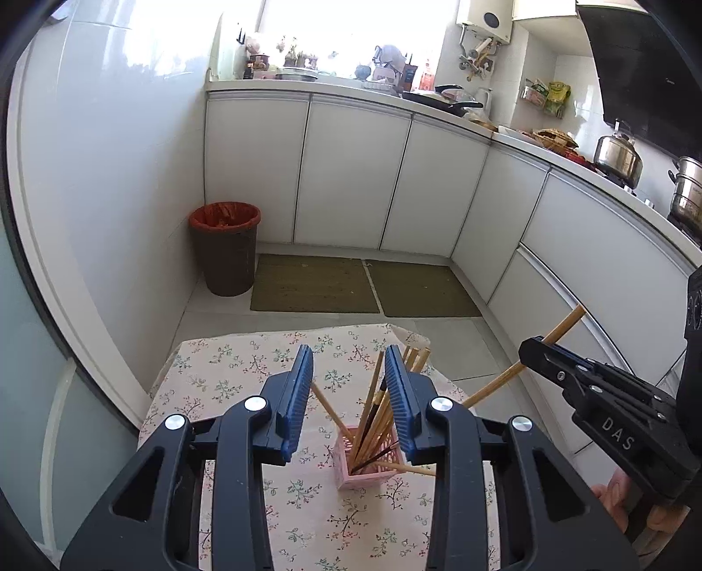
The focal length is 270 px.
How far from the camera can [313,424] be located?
1.327 ft

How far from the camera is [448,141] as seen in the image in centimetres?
97.6

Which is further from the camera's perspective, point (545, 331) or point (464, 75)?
point (464, 75)

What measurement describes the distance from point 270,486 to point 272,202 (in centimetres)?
100.3

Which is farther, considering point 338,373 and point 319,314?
point 319,314

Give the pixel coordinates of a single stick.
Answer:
(495,385)

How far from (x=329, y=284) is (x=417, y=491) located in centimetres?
89.8

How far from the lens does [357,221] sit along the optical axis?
117.0 centimetres

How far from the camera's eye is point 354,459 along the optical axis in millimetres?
311

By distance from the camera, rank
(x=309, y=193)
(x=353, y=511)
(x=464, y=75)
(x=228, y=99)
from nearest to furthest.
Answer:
(x=353, y=511) < (x=228, y=99) < (x=309, y=193) < (x=464, y=75)

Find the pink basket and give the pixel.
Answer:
(371, 470)

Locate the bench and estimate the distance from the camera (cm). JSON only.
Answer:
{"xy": [227, 374], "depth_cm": 43.9}

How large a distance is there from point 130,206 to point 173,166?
0.262 m

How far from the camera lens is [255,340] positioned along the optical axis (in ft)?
1.665

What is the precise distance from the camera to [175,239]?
74.4 cm

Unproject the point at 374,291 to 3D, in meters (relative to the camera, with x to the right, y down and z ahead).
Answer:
(0.100, 0.019, 1.158)

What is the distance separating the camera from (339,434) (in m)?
0.305

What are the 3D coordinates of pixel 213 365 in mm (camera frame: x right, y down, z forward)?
(-258, 145, 445)

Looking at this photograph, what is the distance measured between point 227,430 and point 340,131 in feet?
3.455

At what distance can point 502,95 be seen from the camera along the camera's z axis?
1.132 meters
